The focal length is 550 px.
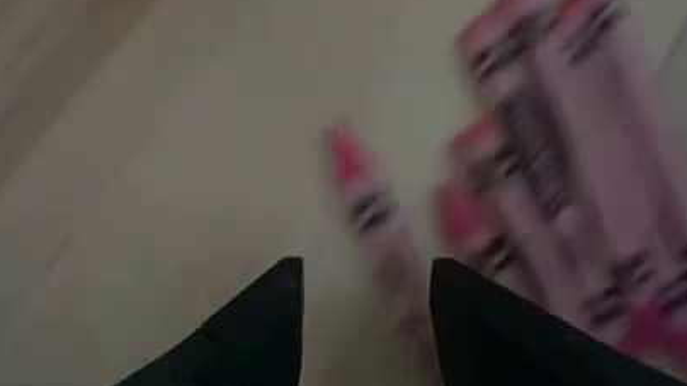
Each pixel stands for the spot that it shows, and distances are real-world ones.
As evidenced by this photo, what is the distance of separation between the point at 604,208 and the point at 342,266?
0.200 feet

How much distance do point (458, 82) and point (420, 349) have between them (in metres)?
0.062

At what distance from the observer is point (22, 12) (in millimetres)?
116

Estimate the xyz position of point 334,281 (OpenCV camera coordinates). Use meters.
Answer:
(-0.002, 0.019, 0.119)

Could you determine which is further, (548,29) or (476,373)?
(548,29)

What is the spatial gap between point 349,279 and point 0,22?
9.4 cm

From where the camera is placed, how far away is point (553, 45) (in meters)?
0.133

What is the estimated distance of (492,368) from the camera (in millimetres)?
79

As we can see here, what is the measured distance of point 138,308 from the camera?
11.1 centimetres

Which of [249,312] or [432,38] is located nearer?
[249,312]

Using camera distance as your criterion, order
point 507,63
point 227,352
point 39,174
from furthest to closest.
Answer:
point 507,63 → point 39,174 → point 227,352

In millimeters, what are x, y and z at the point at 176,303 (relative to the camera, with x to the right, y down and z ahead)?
(-35, 23, 112)

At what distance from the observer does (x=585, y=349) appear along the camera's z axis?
7.0 centimetres

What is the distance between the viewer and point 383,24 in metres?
0.131

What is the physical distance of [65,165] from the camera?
113 mm

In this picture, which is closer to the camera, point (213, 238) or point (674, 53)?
point (213, 238)

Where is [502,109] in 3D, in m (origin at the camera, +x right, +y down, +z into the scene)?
(0.037, -0.019, 0.129)

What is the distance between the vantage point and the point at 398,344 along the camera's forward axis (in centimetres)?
11.9

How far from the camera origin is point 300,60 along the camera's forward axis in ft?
0.412

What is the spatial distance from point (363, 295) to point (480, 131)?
0.152ft

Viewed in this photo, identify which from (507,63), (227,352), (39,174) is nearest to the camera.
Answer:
(227,352)

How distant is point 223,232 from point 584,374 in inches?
2.99

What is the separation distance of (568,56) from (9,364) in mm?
139
